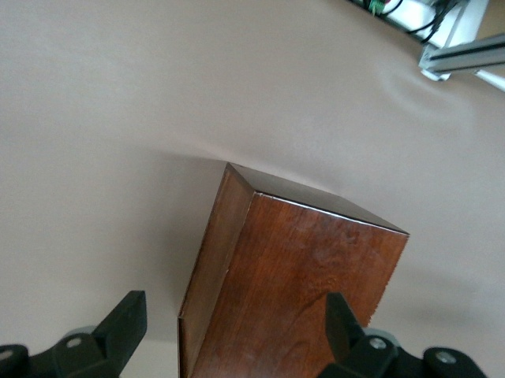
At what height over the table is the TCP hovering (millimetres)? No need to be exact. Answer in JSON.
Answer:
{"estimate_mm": 433}
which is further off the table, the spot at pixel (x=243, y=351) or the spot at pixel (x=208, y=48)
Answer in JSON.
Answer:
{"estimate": "spot at pixel (x=243, y=351)"}
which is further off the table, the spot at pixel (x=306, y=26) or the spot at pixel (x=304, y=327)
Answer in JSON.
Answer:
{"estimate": "spot at pixel (x=304, y=327)"}
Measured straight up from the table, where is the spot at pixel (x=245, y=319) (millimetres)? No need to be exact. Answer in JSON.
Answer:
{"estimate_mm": 214}
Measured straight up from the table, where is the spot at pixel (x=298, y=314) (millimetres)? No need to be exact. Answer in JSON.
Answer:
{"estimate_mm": 213}
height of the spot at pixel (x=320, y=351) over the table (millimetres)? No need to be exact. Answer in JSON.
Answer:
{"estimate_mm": 213}
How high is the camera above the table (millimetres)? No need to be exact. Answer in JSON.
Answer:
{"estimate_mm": 573}
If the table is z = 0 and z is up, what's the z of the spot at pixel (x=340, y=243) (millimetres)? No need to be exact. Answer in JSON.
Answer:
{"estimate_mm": 213}
